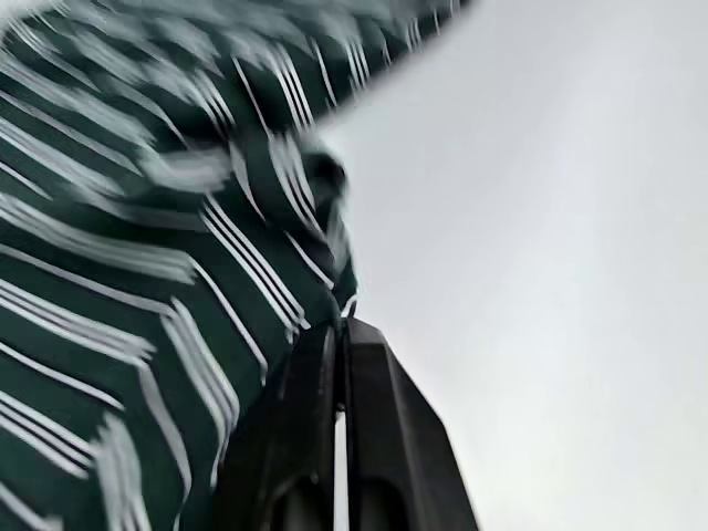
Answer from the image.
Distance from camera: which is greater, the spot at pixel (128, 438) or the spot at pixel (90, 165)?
the spot at pixel (90, 165)

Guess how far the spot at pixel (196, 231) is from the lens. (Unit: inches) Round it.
6 inches

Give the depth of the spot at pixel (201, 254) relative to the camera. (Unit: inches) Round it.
6 inches

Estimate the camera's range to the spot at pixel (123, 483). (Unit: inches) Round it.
5 inches

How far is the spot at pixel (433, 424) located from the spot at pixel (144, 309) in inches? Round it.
5 inches

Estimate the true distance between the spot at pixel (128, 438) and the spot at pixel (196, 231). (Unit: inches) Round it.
3 inches

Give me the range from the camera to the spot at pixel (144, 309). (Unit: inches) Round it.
6 inches

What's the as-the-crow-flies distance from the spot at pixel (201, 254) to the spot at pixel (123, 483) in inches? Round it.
4 inches

